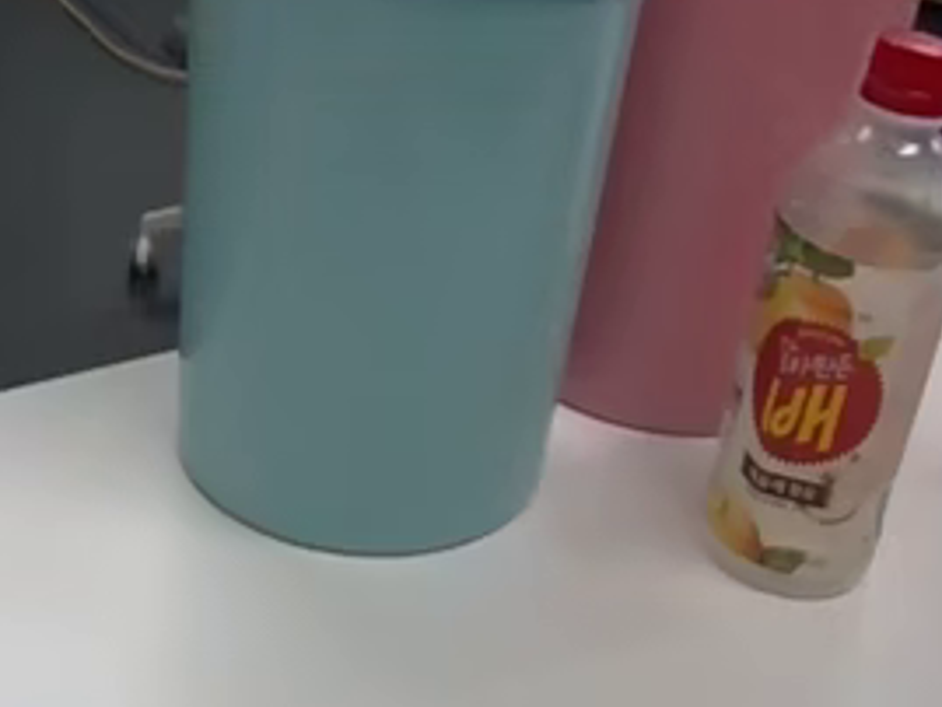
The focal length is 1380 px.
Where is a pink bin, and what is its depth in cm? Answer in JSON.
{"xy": [754, 22], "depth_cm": 48.4}
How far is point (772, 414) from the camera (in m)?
0.456
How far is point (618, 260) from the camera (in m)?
0.540
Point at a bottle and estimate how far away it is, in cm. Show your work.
Position in the image: (866, 264)
Edge pixels: (760, 284), (937, 339)
Apparent size = sqrt((937 - 760)^2 + (339 - 284)^2) = 185 px
Real size ≈ 5.8 cm
Distance from the camera = focal length * real size / apparent size = 1380 * 5.8 / 185 = 43.3 cm
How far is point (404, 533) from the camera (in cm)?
46.3
